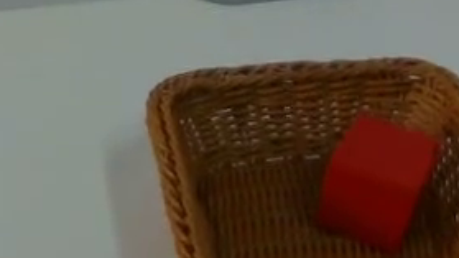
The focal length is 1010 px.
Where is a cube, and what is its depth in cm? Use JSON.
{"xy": [375, 179], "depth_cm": 53.5}
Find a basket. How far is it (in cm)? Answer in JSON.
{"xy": [181, 229], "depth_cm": 51.6}
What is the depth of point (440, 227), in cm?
57.5
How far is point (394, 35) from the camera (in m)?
0.747
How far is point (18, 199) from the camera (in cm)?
62.7
